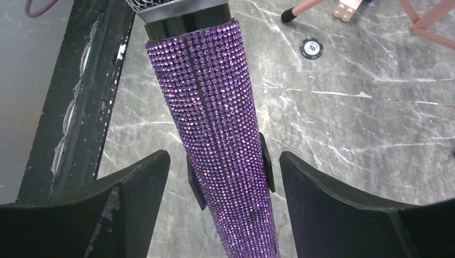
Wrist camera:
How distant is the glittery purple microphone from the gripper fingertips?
~7.8 centimetres
